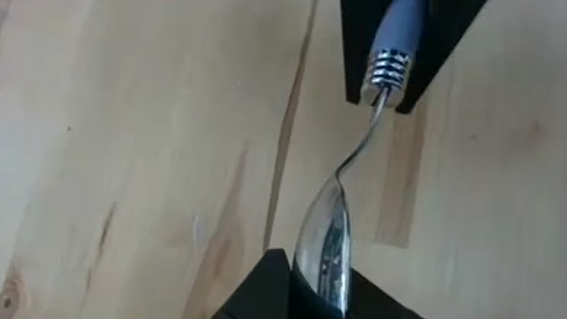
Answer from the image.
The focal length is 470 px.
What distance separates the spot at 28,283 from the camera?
I'd say 15.4 cm.
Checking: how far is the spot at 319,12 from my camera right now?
Roughly 17.5 cm.
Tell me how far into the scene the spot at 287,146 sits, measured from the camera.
That's 16.1 cm.
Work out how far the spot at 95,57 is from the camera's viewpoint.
17.6 cm or so.
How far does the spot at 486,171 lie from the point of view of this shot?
The camera is 15.5 cm from the spot at 486,171.
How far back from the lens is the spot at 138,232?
I'd estimate 15.6 cm.
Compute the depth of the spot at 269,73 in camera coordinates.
It's roughly 16.9 cm from the lens.
